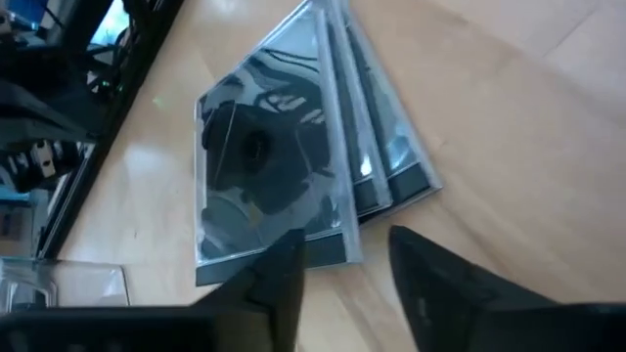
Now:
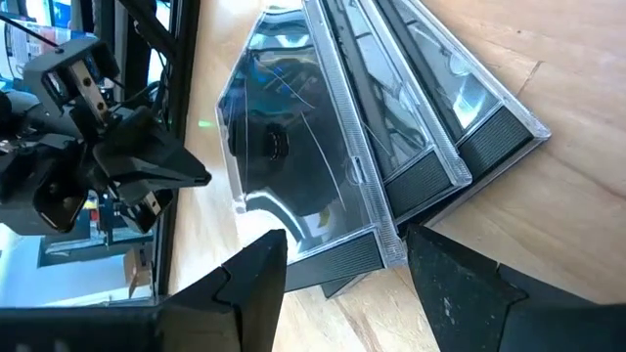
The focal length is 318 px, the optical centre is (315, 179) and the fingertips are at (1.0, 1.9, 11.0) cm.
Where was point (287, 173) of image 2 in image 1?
[263, 175]
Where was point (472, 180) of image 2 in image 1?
[391, 204]
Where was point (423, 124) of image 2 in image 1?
[370, 160]
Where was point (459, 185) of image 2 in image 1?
[382, 205]
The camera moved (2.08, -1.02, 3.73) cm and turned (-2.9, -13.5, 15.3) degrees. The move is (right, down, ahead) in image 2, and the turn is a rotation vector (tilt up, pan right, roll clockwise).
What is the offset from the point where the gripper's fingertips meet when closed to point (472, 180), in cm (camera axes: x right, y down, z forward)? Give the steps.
In image 1: (391, 204)
Lens distortion: small
Without the rotation = (391, 204) rotated by (2.9, 13.5, -15.3) degrees = (478, 156)
Parallax in y = 156 − 180 = -24 px
Pixels from centre = 156 − 179 = -23 px
Depth = (focal length × move down − pixels from centre × move ahead) / parallax = (318 × (-1.02) − (-23) × 3.73) / (-24) = (-324.36 − (-85.79)) / (-24) = -238.57 / (-24) = 9.9 cm
Right of the camera = (x − centre x) × depth / focal length = (472 − 315) × 9.9 / 318 = 4.9 cm
Down from the camera = (y − centre y) × depth / focal length = (180 − 179) × 9.9 / 318 = 0.0 cm
From the fingertips = (right, down, depth) − fingertips = (4.9, 0.0, 9.9) − (1.0, 1.9, 11.0) = (3.9, -1.9, -1.1) cm
Is that point where the fingertips would close? no
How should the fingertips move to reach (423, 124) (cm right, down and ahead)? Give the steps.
In image 1: (370, 160)
Lens distortion: small
Without the rotation = (370, 160) rotated by (2.9, 13.5, -15.3) degrees = (442, 117)
Parallax in x = 442 − 423 = 19 px
Pixels from centre = 442 − 315 = 127 px
Depth = (focal length × move right − pixels from centre × move ahead) / parallax = (318 × 2.08 − 127 × 3.73) / 19 = (661.44 − 473.71) / 19 = 187.73 / 19 = 9.9 cm
Right of the camera = (x − centre x) × depth / focal length = (423 − 315) × 9.9 / 318 = 3.4 cm
Down from the camera = (y − centre y) × depth / focal length = (124 − 179) × 9.9 / 318 = -1.7 cm
From the fingertips = (right, down, depth) − fingertips = (3.4, -1.7, 9.9) − (1.0, 1.9, 11.0) = (2.4, -3.6, -1.1) cm
Is that point where the fingertips would close? no
